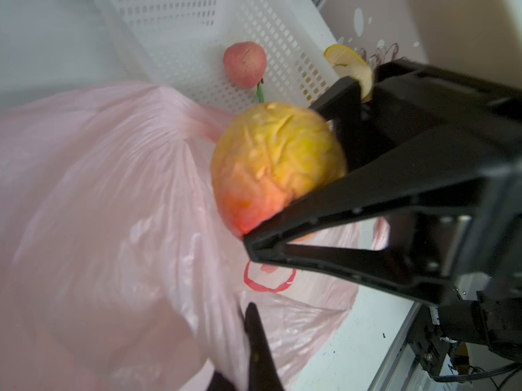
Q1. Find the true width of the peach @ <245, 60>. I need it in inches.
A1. 2.7 inches

